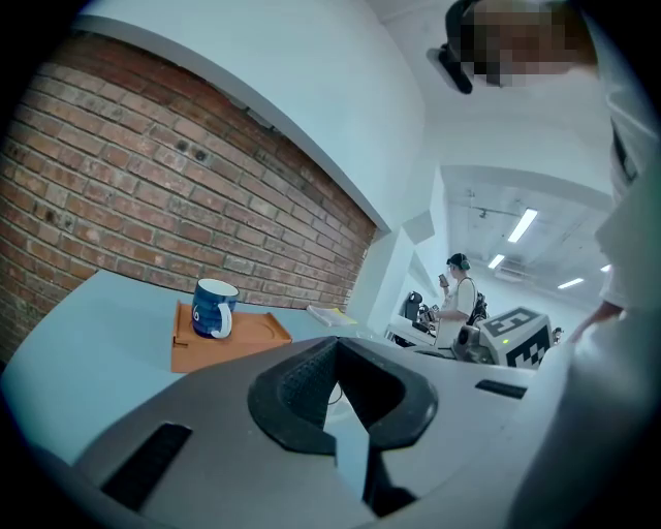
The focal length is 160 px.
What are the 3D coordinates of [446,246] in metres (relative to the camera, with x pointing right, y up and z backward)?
(2.681, 0.393, -3.176)

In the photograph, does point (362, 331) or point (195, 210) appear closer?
point (195, 210)

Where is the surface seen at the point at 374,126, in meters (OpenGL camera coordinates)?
(0.224, 0.730, -0.660)

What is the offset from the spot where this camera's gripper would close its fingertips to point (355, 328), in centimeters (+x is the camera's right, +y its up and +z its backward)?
(11.9, -30.0, -69.6)

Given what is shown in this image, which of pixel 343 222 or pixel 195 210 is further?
pixel 343 222

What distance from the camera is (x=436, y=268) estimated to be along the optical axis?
2596 mm

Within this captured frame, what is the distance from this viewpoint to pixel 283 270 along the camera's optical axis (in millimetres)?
668

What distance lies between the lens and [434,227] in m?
1.072

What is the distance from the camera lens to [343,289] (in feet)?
3.326

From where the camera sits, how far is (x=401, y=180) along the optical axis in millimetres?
966

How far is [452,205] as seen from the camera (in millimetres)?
2479

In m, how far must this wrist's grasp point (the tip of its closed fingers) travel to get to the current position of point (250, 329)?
0.286

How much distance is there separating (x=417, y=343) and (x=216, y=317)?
4.463 feet

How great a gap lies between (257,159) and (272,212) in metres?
0.206

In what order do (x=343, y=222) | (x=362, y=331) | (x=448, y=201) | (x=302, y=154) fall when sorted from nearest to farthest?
1. (x=302, y=154)
2. (x=362, y=331)
3. (x=343, y=222)
4. (x=448, y=201)

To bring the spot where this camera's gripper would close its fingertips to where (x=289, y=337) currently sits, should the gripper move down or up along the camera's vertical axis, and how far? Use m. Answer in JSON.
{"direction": "down", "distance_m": 0.116}

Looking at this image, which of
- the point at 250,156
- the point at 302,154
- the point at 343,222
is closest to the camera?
the point at 250,156

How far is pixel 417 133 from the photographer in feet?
3.467

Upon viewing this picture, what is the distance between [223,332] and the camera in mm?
195

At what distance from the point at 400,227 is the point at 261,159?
0.906 m

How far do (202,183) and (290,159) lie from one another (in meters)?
0.346

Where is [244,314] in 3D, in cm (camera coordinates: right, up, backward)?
(-21.9, -12.8, -34.7)

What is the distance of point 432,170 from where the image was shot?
3.099 feet

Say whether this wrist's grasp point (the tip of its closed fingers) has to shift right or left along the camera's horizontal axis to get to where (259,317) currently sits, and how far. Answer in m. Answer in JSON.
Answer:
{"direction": "left", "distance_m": 0.197}

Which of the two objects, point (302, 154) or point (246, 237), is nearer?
point (246, 237)

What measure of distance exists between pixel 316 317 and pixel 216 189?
2.226 feet

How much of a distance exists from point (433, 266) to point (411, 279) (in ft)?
1.811
